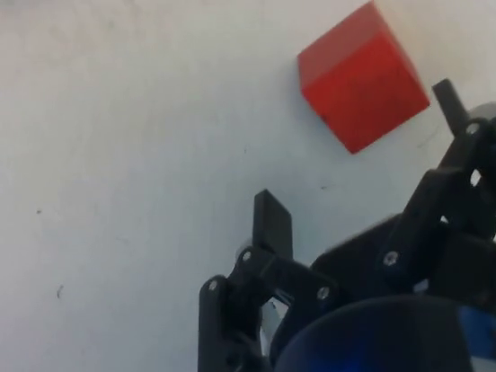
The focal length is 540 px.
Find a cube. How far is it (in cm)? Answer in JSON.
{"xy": [363, 76], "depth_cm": 27.0}
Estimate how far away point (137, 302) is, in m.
0.438
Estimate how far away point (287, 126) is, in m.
0.342
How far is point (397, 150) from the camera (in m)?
0.353
